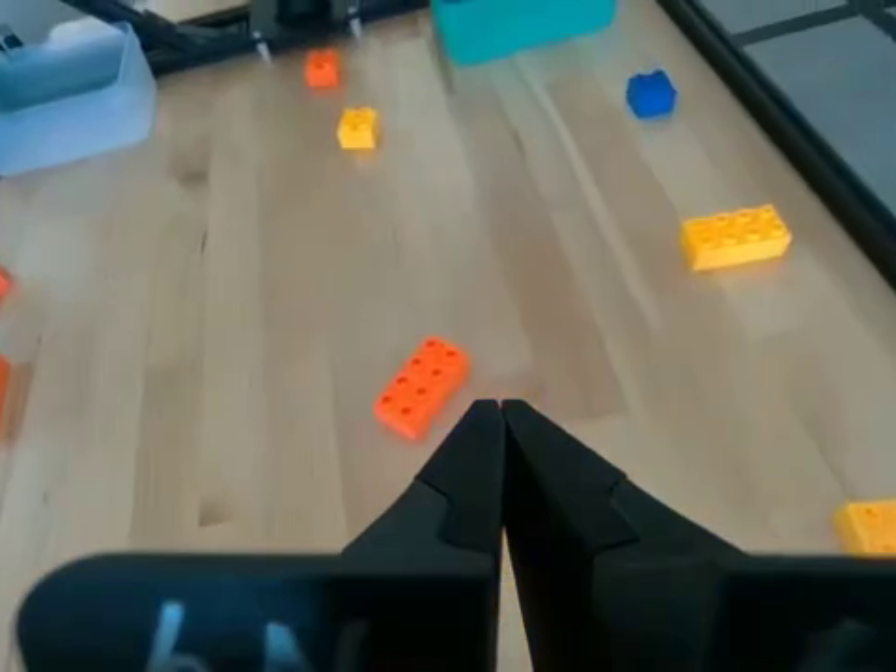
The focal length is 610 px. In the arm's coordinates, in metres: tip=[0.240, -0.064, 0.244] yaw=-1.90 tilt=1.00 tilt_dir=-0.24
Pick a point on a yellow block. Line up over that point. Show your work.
Yellow block: pixel (743, 236)
Spot straight below the gripper: (517, 658)
Offset right in the picture ≈ 0.181 m
Offset up in the picture ≈ 0.255 m
Picture right, in the arm's axes = (cos(yaw), sin(yaw)) = (cos(-1.90), sin(-1.90)) = (-0.323, -0.946)
Picture up, in the arm's axes = (-sin(yaw), cos(yaw)) = (0.946, -0.323)
Move = offset right × picture right + offset up × picture up = 0.181 × (-0.323, -0.946) + 0.255 × (0.946, -0.323) = (0.183, -0.254) m
Goal = tip + move = (0.240, -0.064) + (0.183, -0.254) = (0.423, -0.318) m
Length of the move = √(0.183² + (-0.254)²) = 0.313 m
Lined up to begin with (within 0.02 m)? 0.313 ≥ 0.02, so no
